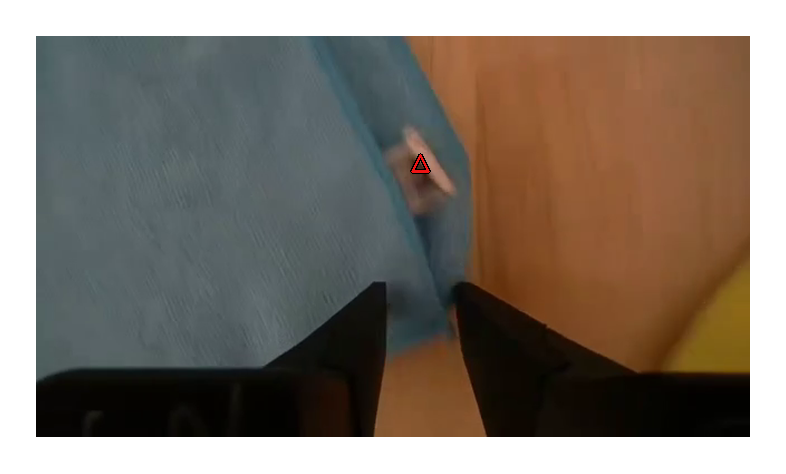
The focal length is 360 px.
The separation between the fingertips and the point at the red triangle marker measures 4.3 cm.
